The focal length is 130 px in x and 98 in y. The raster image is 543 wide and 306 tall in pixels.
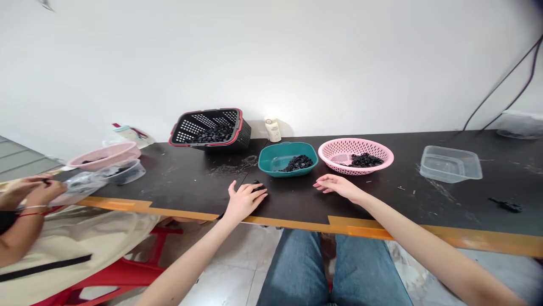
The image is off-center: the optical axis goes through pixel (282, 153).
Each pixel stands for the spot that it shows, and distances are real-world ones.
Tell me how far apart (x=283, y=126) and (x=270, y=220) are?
1.980 feet

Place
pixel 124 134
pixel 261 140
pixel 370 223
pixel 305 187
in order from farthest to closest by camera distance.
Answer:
pixel 124 134
pixel 261 140
pixel 305 187
pixel 370 223

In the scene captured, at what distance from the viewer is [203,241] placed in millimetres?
302

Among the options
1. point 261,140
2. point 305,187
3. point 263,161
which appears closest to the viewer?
point 305,187

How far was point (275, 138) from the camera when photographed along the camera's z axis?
2.497ft

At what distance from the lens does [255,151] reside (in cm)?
71.5

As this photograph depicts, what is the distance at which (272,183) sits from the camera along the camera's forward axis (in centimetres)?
49.5

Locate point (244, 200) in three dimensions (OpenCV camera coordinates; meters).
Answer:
(-0.103, 0.168, 0.361)

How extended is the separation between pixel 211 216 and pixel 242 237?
786 millimetres

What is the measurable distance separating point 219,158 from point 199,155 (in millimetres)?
174

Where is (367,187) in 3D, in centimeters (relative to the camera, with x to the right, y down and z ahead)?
(26.6, 14.4, 42.3)

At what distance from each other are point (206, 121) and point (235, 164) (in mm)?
387

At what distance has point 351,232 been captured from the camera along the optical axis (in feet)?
1.042

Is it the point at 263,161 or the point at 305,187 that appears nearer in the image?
the point at 305,187

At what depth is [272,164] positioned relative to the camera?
0.572m

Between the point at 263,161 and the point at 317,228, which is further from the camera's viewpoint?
the point at 263,161

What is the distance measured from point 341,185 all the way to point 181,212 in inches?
19.92

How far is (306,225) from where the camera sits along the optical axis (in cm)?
34.9

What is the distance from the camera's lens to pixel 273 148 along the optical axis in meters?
0.580

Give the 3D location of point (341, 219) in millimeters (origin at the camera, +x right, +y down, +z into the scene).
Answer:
(147, 223, 340)

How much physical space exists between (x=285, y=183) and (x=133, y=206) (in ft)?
1.881

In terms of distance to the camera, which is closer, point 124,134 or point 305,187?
point 305,187

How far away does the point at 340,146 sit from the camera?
0.584 metres
